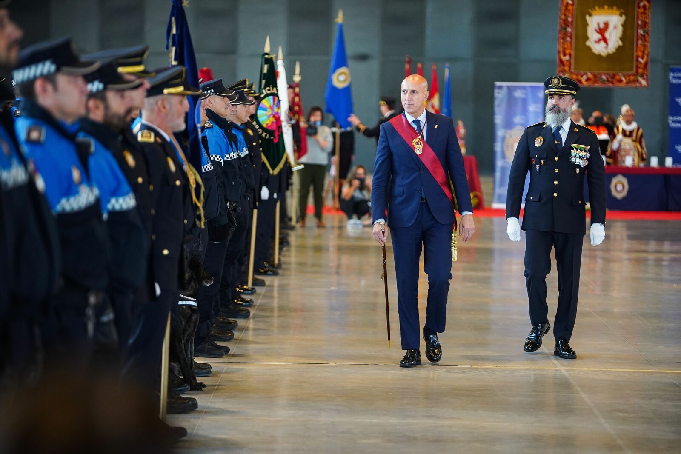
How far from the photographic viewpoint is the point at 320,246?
22.5 m

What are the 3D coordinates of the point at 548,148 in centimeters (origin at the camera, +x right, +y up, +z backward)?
(136, 52, -1135)

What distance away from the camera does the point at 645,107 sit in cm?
4231

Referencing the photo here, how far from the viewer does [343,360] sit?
11.0 metres

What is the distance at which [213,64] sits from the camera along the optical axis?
42875mm

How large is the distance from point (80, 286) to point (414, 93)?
5037 mm

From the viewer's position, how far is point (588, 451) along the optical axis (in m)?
7.71

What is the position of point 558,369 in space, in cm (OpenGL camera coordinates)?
(135, -89, -1074)

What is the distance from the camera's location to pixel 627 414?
8.89 meters

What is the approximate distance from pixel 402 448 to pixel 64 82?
8.95 ft

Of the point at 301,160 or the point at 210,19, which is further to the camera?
the point at 210,19

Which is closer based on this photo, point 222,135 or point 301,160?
point 222,135

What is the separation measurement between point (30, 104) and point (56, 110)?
12 cm

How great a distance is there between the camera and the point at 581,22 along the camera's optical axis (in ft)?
120

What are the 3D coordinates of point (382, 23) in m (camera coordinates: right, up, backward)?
(1.03, 4.99, -42.41)

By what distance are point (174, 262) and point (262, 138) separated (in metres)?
10.8

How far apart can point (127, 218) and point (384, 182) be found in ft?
15.2

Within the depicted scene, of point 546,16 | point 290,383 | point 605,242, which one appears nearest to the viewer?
point 290,383

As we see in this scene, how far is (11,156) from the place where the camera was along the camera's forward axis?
5.02m

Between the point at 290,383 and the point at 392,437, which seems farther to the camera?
the point at 290,383

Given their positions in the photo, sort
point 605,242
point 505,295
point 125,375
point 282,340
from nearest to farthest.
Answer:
1. point 125,375
2. point 282,340
3. point 505,295
4. point 605,242

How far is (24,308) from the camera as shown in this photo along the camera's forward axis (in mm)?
5156

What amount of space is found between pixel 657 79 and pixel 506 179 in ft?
34.2
